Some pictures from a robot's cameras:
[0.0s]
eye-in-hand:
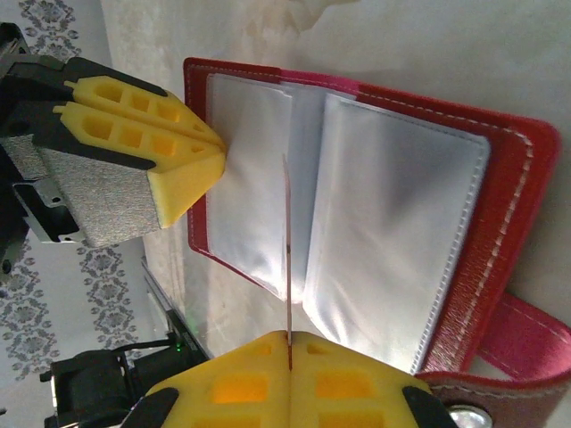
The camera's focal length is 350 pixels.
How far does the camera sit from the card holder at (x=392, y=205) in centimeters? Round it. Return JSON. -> {"value_cm": 10}
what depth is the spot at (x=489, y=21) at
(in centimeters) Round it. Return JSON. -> {"value_cm": 8}
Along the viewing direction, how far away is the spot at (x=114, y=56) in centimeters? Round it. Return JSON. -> {"value_cm": 51}
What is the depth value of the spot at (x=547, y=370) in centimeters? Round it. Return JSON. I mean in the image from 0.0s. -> {"value_cm": 8}
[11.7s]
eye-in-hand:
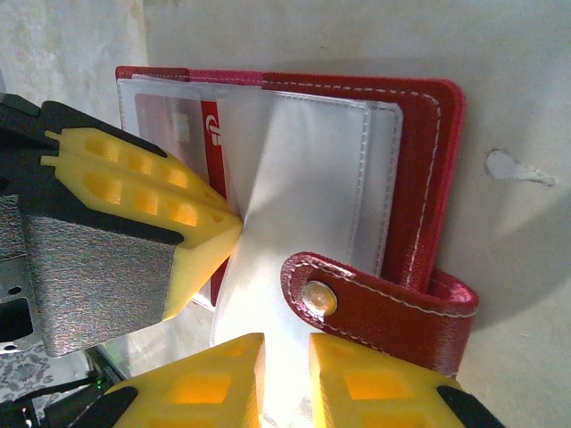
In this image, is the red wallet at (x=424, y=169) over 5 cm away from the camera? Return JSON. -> {"value": true}
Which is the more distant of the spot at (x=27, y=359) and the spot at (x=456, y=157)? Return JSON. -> {"value": "spot at (x=27, y=359)"}
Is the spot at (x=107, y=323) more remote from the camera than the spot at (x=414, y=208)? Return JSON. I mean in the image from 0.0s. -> {"value": true}
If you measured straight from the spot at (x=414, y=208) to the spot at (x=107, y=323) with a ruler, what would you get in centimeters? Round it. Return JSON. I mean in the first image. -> {"value_cm": 71}
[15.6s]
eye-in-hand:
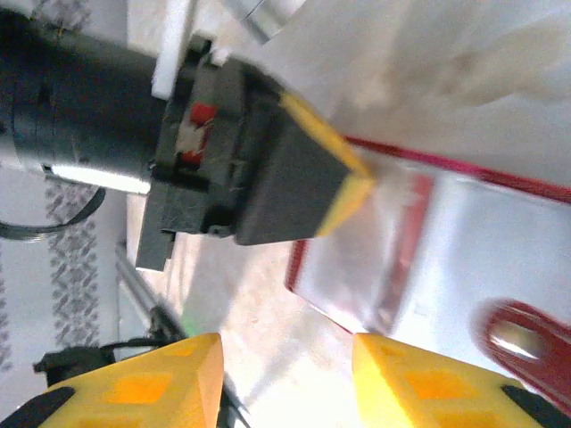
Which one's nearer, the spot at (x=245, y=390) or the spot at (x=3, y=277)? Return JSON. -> {"value": "spot at (x=245, y=390)"}
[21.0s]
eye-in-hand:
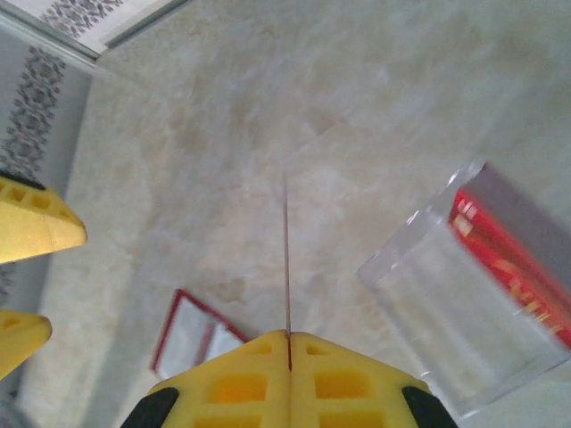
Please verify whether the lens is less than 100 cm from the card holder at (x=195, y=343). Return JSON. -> {"value": true}
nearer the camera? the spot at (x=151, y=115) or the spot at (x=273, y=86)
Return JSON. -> {"value": "spot at (x=273, y=86)"}
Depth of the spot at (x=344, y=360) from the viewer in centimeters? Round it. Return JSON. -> {"value_cm": 7}
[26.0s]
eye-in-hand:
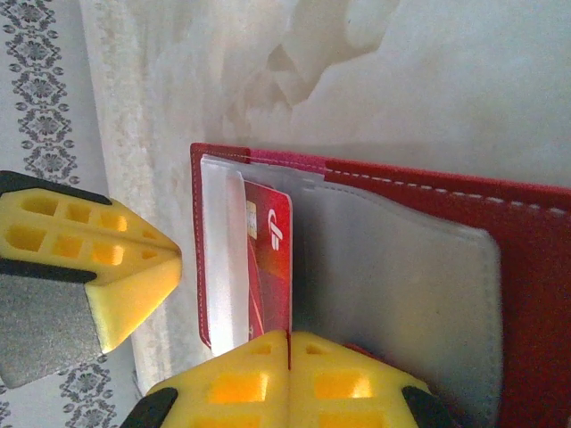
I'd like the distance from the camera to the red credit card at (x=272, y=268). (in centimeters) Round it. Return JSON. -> {"value_cm": 10}
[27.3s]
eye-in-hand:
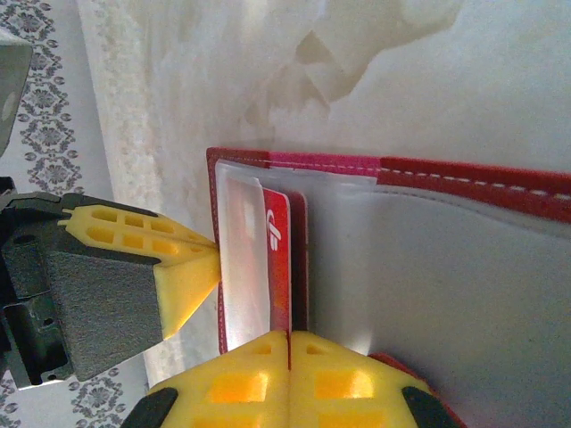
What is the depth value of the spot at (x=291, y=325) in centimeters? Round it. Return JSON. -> {"value_cm": 11}
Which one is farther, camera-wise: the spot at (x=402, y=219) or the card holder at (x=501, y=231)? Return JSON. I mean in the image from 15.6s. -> {"value": "spot at (x=402, y=219)"}
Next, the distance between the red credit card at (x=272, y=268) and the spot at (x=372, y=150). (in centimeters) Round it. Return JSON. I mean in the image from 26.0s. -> {"value_cm": 4}
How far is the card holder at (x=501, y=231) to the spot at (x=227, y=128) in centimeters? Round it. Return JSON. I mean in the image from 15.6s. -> {"value_cm": 11}
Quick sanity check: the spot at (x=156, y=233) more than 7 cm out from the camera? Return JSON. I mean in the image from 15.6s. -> {"value": true}
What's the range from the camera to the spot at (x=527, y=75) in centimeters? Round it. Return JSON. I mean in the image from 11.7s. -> {"value_cm": 6}
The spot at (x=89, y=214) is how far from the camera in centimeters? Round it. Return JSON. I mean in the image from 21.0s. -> {"value_cm": 62}
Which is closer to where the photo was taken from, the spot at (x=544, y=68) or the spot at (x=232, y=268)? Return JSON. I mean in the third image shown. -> {"value": "spot at (x=544, y=68)"}
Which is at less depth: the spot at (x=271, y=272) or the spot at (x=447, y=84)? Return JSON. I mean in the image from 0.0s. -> {"value": "spot at (x=447, y=84)"}
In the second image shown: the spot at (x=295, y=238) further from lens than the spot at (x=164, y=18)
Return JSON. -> {"value": false}
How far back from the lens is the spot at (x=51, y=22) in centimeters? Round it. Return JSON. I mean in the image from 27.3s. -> {"value_cm": 56}
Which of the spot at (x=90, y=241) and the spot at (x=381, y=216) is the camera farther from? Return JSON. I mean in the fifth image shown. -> {"value": "spot at (x=90, y=241)"}
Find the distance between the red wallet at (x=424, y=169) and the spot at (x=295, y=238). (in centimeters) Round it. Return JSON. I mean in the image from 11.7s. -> {"value_cm": 5}
